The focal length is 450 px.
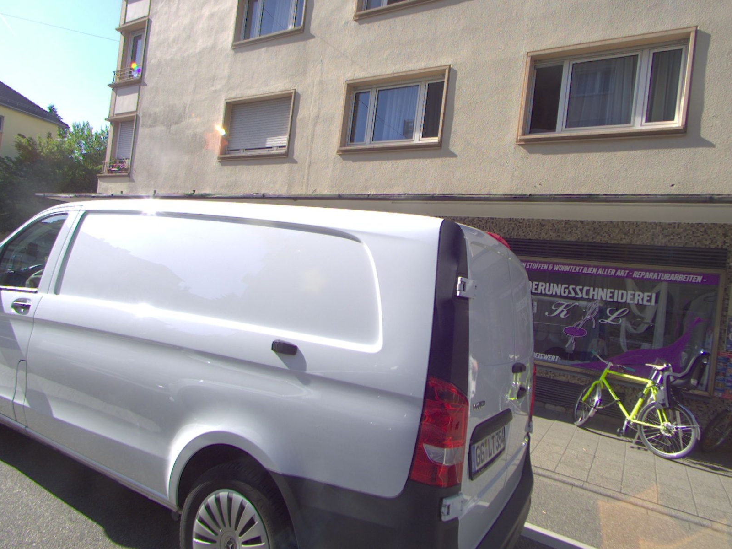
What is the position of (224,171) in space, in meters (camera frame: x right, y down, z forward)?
(-3.53, -2.45, 11.31)

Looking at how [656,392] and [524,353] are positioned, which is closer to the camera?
[524,353]

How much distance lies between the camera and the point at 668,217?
614 centimetres

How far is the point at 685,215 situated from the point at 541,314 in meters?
4.48

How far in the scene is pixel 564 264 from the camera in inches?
275

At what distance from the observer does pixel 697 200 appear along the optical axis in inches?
210

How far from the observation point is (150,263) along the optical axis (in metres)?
2.54

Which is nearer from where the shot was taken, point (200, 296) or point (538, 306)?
point (200, 296)

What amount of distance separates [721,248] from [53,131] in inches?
1939

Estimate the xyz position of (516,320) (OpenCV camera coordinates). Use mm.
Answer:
(689, 206, 2064)

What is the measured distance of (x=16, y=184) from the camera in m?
32.3

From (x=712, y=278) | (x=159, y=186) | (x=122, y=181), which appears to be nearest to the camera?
(x=712, y=278)

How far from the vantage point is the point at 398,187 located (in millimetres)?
8709

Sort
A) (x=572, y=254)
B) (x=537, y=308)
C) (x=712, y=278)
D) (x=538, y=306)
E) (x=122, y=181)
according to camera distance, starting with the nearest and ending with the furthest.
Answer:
(x=537, y=308), (x=538, y=306), (x=712, y=278), (x=572, y=254), (x=122, y=181)

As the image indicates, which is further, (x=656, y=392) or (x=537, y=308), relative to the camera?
(x=656, y=392)

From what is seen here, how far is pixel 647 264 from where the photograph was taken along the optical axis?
6.37 meters

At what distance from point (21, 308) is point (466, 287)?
3.01m

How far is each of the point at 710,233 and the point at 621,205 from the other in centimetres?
145

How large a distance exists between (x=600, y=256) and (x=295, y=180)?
6.30 m

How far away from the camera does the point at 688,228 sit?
633 centimetres

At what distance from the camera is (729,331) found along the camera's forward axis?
19.7 ft

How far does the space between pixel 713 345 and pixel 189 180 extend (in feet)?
37.9

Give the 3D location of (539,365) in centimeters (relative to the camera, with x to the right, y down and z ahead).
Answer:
(99, 50, 255)
